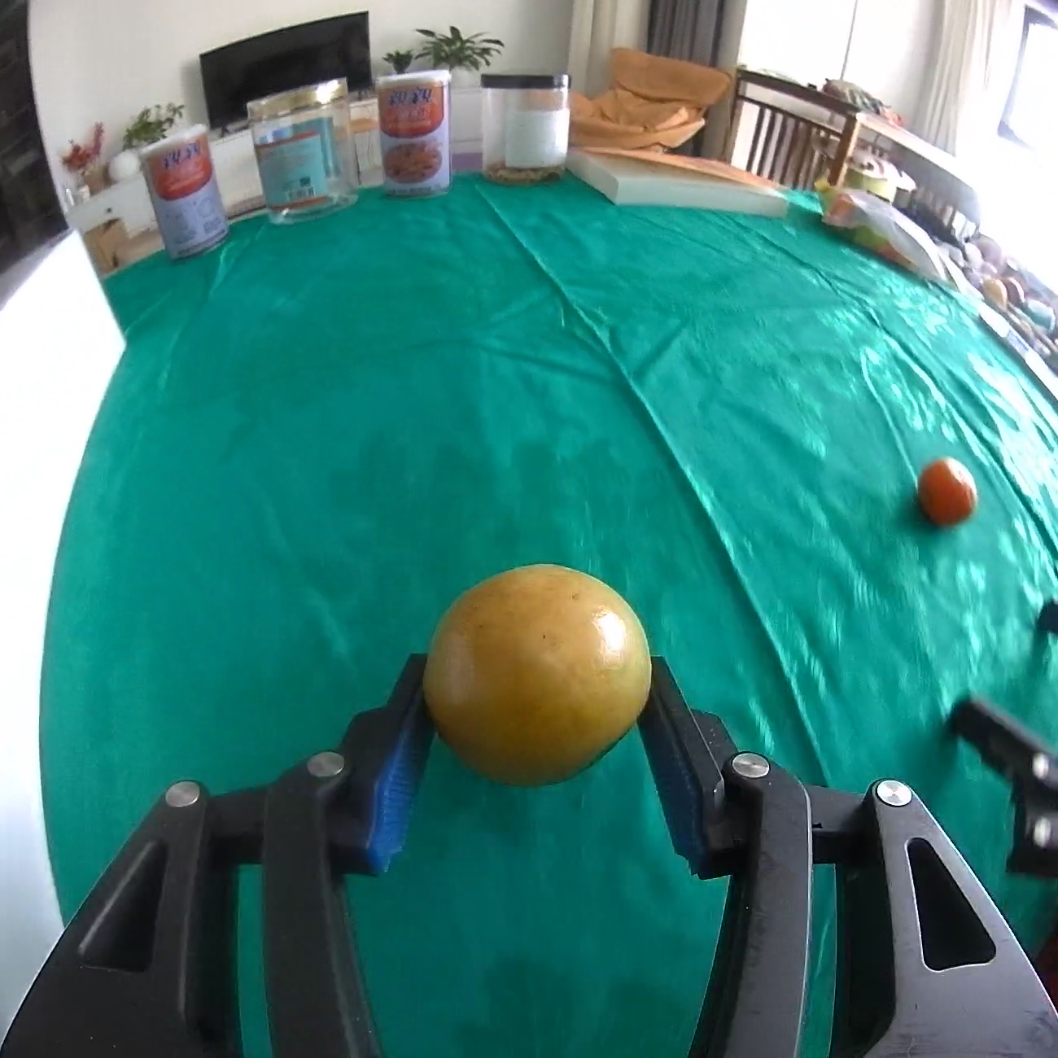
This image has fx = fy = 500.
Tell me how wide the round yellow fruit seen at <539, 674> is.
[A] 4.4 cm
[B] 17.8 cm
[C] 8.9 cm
A

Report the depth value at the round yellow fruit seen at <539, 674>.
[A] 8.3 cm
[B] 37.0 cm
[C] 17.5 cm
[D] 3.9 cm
A

